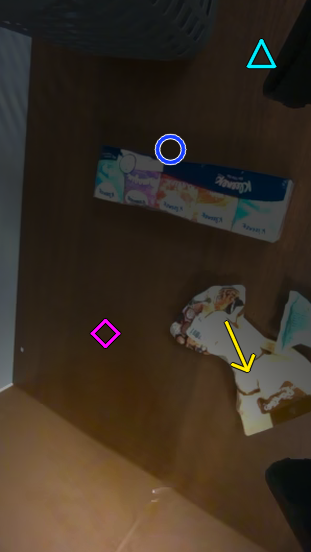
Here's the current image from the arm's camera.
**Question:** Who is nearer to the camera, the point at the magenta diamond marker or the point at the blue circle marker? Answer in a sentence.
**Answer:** In this photo, of the point at the magenta diamond marker and the point at the blue circle marker, the one closer to the camera is the point at the blue circle marker.

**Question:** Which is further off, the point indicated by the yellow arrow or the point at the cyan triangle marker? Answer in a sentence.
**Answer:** Comparing the point at the cyan triangle marker and the point indicated by the yellow arrow, the more distant object is the point indicated by the yellow arrow.

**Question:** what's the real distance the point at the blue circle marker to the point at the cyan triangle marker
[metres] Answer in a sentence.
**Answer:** The point at the blue circle marker and the point at the cyan triangle marker sit about 0.163 meters from each other.

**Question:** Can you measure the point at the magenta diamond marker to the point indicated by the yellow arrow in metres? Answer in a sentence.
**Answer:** The 3D distance between the point at the magenta diamond marker and the point indicated by the yellow arrow comes to 0.271 meters.

